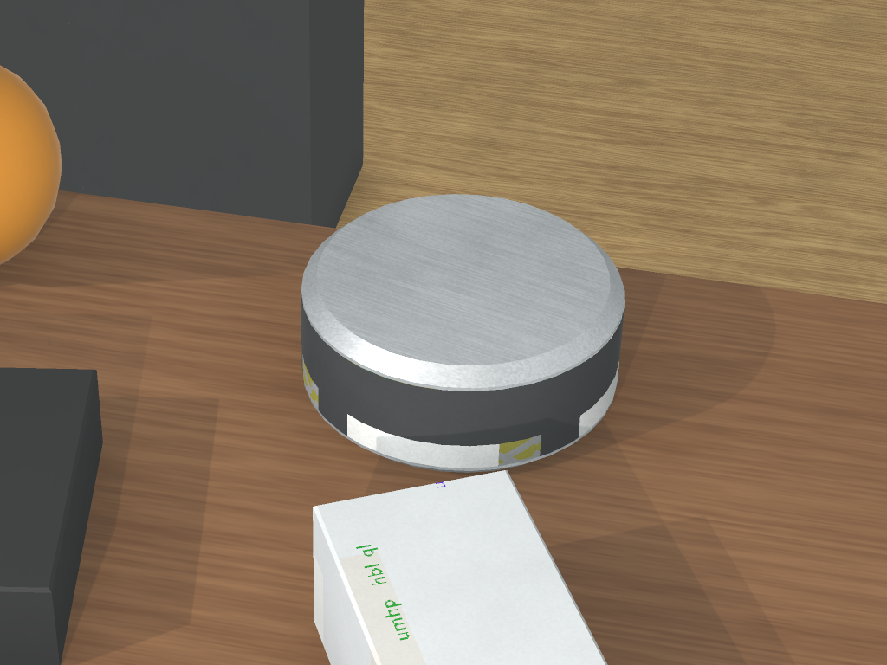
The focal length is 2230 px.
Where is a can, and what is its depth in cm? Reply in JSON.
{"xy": [461, 332], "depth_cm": 56.3}
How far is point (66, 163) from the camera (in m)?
1.89
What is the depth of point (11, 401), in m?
0.55
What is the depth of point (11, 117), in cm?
60.7
